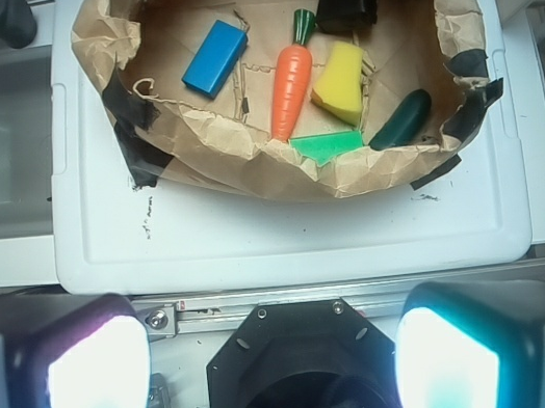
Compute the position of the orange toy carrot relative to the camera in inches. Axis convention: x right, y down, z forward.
(1.0, -3.8, 11.0)
